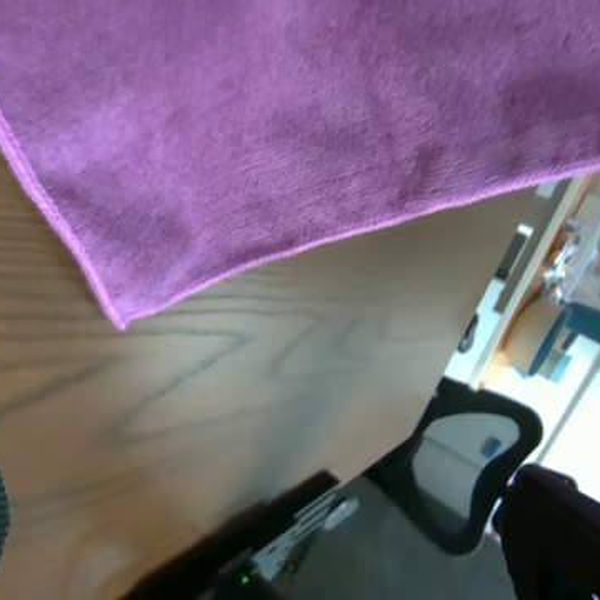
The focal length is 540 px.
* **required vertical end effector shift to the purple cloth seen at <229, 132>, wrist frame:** 0.04 m up
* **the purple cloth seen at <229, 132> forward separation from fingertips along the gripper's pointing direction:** 0.16 m
